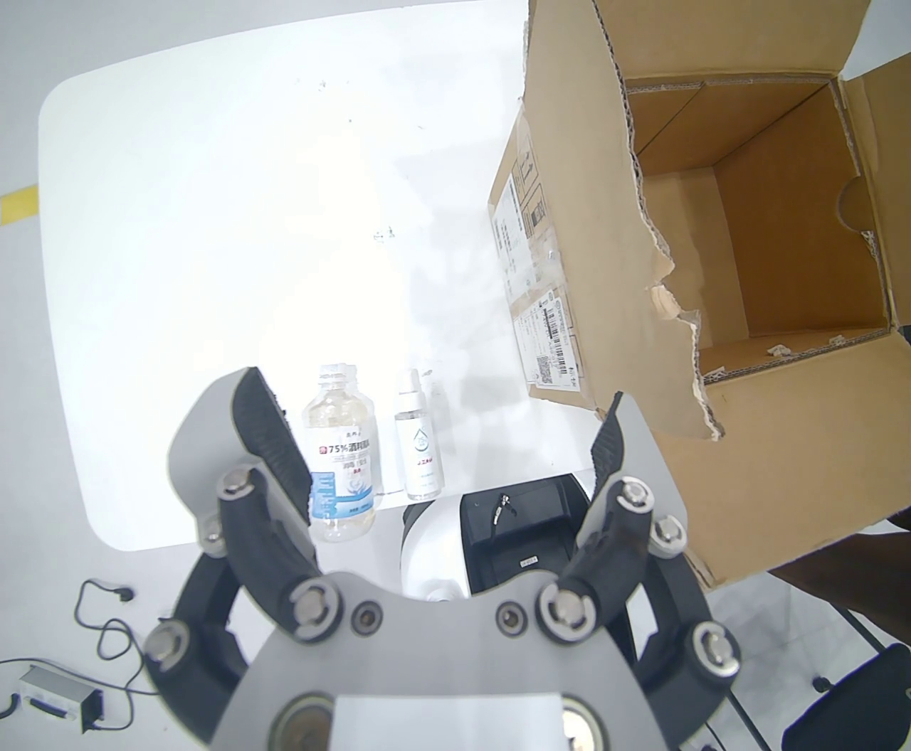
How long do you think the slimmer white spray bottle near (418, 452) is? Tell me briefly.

About 0.144 m.

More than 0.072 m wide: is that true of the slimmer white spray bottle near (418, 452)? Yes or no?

no

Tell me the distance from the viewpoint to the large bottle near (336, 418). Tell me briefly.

0.342 m or so.

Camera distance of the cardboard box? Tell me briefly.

Somewhere near 0.369 m.

